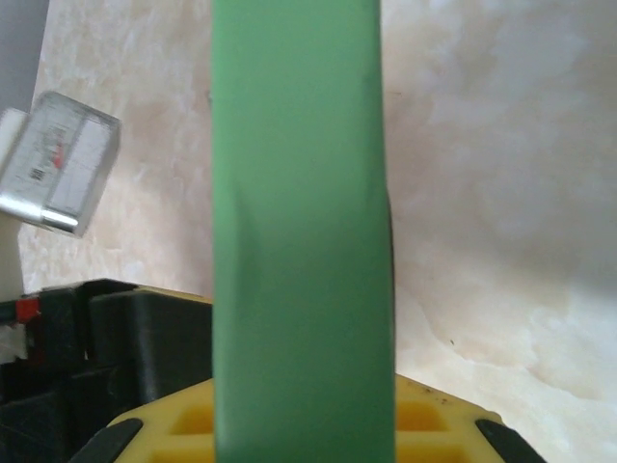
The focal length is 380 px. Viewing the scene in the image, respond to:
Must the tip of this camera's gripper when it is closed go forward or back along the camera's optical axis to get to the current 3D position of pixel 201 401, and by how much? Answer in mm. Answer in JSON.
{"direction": "back", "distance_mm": 23}

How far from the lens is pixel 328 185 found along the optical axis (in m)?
0.047

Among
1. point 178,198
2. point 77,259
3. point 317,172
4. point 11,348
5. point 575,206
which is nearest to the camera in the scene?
point 317,172

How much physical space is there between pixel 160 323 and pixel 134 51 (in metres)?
0.248

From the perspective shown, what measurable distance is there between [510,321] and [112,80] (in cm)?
31.9

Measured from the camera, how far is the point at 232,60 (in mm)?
48

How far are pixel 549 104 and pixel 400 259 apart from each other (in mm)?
75

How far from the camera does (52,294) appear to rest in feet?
0.361

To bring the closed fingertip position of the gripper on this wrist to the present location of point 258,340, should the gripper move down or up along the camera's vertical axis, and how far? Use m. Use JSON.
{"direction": "up", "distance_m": 0.023}

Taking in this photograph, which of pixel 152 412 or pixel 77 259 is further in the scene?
pixel 77 259

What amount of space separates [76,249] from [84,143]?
24.2cm

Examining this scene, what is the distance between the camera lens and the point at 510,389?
5.11 inches

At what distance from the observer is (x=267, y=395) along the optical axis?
0.150 feet

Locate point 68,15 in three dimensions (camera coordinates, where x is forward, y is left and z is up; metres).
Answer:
(0.348, 0.222, 0.204)

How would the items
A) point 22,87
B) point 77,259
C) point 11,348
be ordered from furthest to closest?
1. point 22,87
2. point 77,259
3. point 11,348

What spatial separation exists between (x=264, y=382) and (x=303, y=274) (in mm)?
14

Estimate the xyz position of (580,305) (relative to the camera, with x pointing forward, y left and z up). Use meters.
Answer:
(0.119, -0.087, -0.022)

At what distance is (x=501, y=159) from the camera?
0.134m

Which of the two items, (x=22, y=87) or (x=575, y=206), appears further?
(x=22, y=87)

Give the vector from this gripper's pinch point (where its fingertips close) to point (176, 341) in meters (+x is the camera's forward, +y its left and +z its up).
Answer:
(0.022, 0.041, 0.003)

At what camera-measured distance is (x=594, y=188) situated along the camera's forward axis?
0.119 metres

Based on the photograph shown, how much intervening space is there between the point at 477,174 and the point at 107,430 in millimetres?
134

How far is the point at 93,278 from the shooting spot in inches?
11.88

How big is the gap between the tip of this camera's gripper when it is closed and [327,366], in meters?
0.051

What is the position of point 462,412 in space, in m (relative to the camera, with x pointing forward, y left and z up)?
(0.065, -0.027, -0.031)

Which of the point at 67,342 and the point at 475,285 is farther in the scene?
the point at 475,285

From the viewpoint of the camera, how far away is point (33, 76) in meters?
0.405
